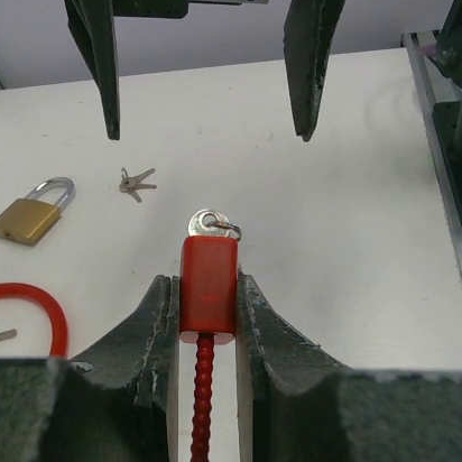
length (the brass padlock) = 10.0cm
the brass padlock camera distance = 46.6cm
